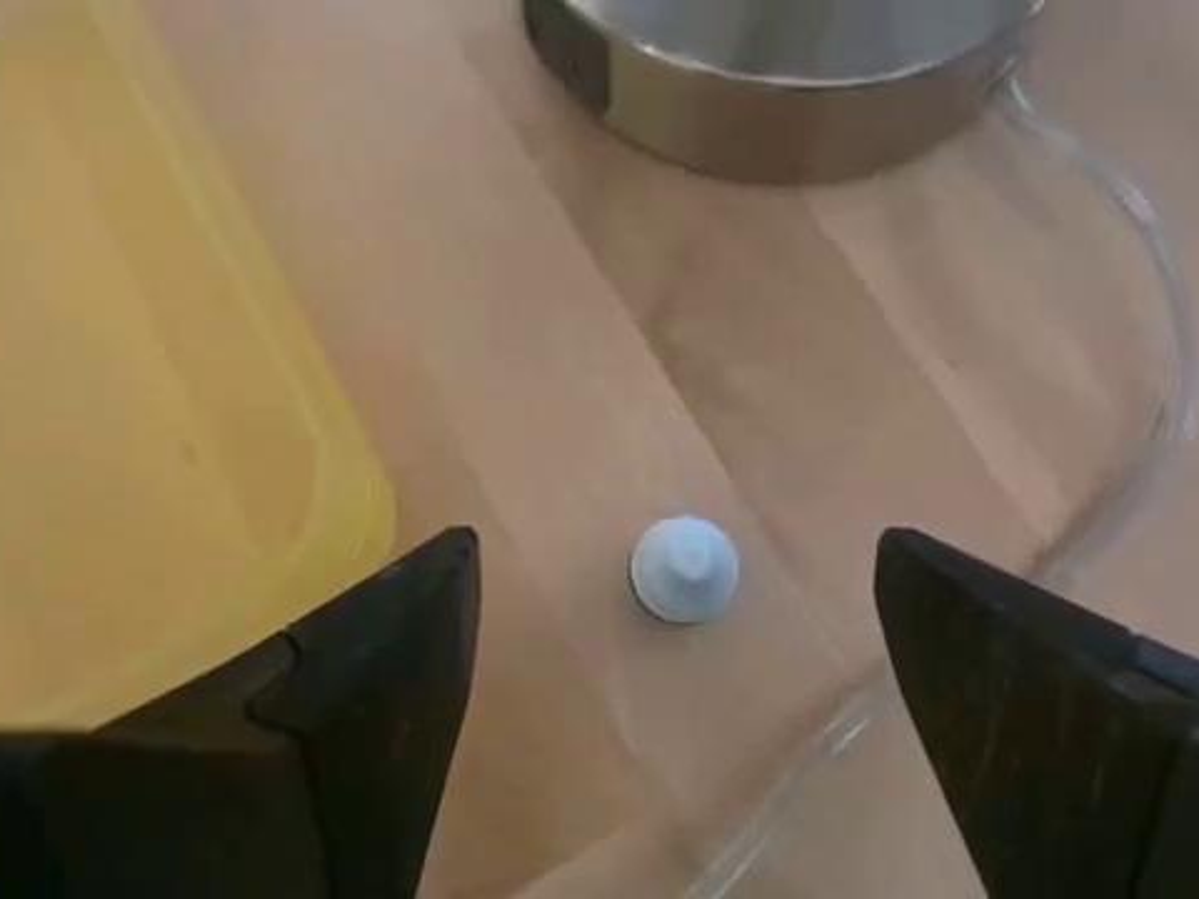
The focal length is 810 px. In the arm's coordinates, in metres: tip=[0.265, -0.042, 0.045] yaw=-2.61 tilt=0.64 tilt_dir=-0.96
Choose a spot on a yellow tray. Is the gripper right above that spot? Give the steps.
Yellow tray: at (31, 375)
Going straight down, the gripper lands at: (674, 614)
Gap right in the picture ≈ -0.139 m
Gap up in the picture ≈ 0.050 m
Picture right, in the arm's axes = (cos(yaw), sin(yaw)) = (cos(-2.61), sin(-2.61)) = (-0.862, -0.507)
Picture up, in the arm's axes = (-sin(yaw), cos(yaw)) = (0.507, -0.862)
Move = gap right × picture right + gap up × picture up = -0.139 × (-0.862, -0.507) + 0.050 × (0.507, -0.862) = (0.145, 0.027) m
New position = tip + move = (0.265, -0.042) + (0.145, 0.027) = (0.410, -0.015) m
Distance to move = √(0.145² + 0.027²) = 0.147 m
Lined up (within 0.02 m)? 0.147 ≥ 0.02, so no
